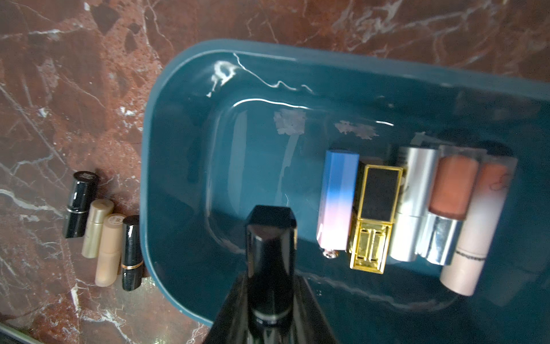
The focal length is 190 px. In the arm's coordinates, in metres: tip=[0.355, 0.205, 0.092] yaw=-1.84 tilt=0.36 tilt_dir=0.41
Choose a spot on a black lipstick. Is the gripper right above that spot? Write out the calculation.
Black lipstick: at (269, 247)
Where the gripper would land: (269, 282)
Error right in the picture ~ 0.004 m
Error up in the picture ~ 0.030 m
Picture right, in the arm's axes = (cos(yaw), sin(yaw)) = (cos(-1.84), sin(-1.84)) = (-0.266, -0.964)
Picture up, in the arm's axes = (-sin(yaw), cos(yaw)) = (0.964, -0.266)
Move = error right * picture right + error up * picture up = 0.004 * (-0.266, -0.964) + 0.030 * (0.964, -0.266) = (0.028, -0.012) m
Goal = tip + move = (0.355, 0.205) + (0.028, -0.012) = (0.383, 0.193) m
Length of the move = sqrt(0.028**2 + (-0.012)**2) = 0.030 m
Lined up (within 0.02 m)? 0.030 >= 0.02, so no
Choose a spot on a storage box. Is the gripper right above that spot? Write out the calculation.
Storage box: at (167, 125)
Where the gripper would land: (269, 282)
Error right in the picture ~ -0.074 m
Error up in the picture ~ 0.072 m
Picture right, in the arm's axes = (cos(yaw), sin(yaw)) = (cos(-1.84), sin(-1.84)) = (-0.266, -0.964)
Picture up, in the arm's axes = (-sin(yaw), cos(yaw)) = (0.964, -0.266)
Move = error right * picture right + error up * picture up = -0.074 * (-0.266, -0.964) + 0.072 * (0.964, -0.266) = (0.089, 0.052) m
Goal = tip + move = (0.355, 0.205) + (0.089, 0.052) = (0.444, 0.257) m
Length of the move = sqrt(0.089**2 + 0.052**2) = 0.103 m
Lined up (within 0.02 m)? 0.103 >= 0.02, so no
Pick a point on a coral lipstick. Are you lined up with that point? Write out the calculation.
Coral lipstick: at (452, 194)
Where the gripper would land: (269, 282)
Error right in the picture ~ 0.106 m
Error up in the picture ~ 0.031 m
Picture right, in the arm's axes = (cos(yaw), sin(yaw)) = (cos(-1.84), sin(-1.84)) = (-0.266, -0.964)
Picture up, in the arm's axes = (-sin(yaw), cos(yaw)) = (0.964, -0.266)
Move = error right * picture right + error up * picture up = 0.106 * (-0.266, -0.964) + 0.031 * (0.964, -0.266) = (0.002, -0.110) m
Goal = tip + move = (0.355, 0.205) + (0.002, -0.110) = (0.357, 0.095) m
Length of the move = sqrt(0.002**2 + (-0.110)**2) = 0.110 m
Lined up (within 0.02 m)? 0.110 >= 0.02, so no
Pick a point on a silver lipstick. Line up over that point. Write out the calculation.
Silver lipstick: at (412, 202)
Where the gripper would land: (269, 282)
Error right in the picture ~ 0.083 m
Error up in the picture ~ 0.025 m
Picture right, in the arm's axes = (cos(yaw), sin(yaw)) = (cos(-1.84), sin(-1.84)) = (-0.266, -0.964)
Picture up, in the arm's axes = (-sin(yaw), cos(yaw)) = (0.964, -0.266)
Move = error right * picture right + error up * picture up = 0.083 * (-0.266, -0.964) + 0.025 * (0.964, -0.266) = (0.002, -0.087) m
Goal = tip + move = (0.355, 0.205) + (0.002, -0.087) = (0.357, 0.118) m
Length of the move = sqrt(0.002**2 + (-0.087)**2) = 0.087 m
Lined up before the move (within 0.02 m)? 0.087 >= 0.02, so no
